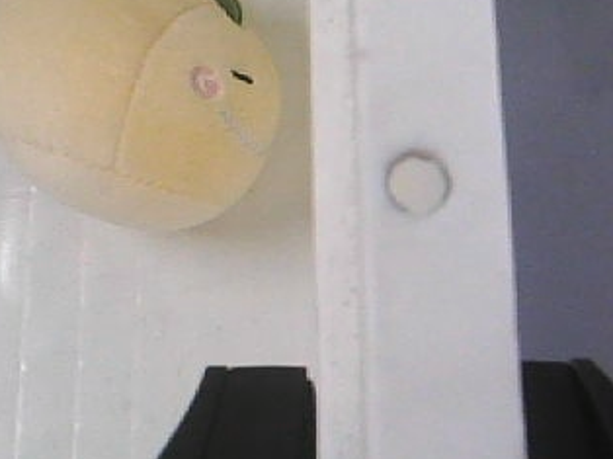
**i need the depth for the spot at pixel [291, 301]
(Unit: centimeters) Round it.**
It's roughly 31 centimeters from the lens.

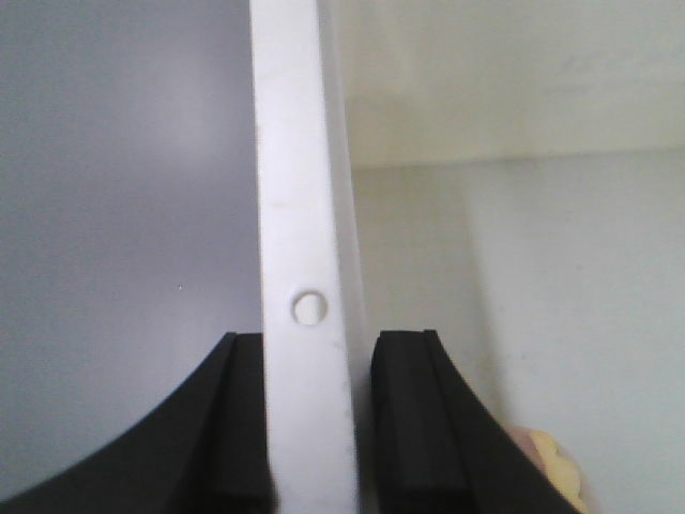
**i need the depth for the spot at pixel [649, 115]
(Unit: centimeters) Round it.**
It's roughly 31 centimeters from the lens.

